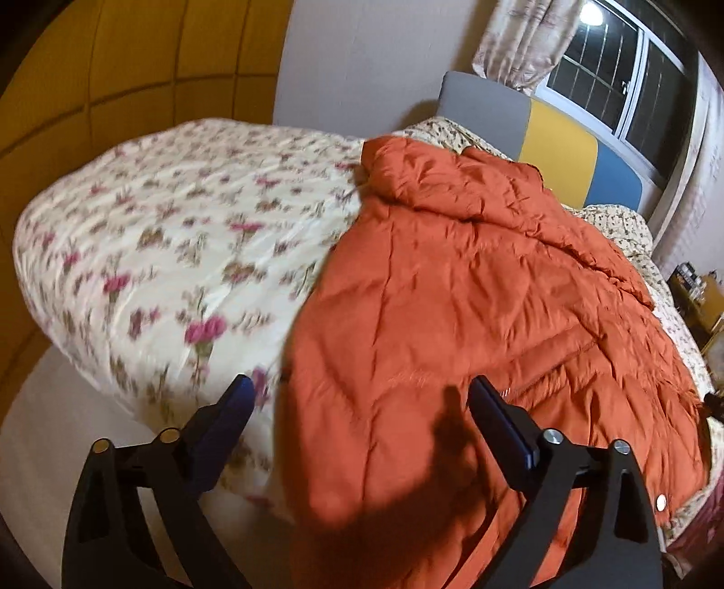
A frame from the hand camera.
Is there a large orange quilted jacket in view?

Yes

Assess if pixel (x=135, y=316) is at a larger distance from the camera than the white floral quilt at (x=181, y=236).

No

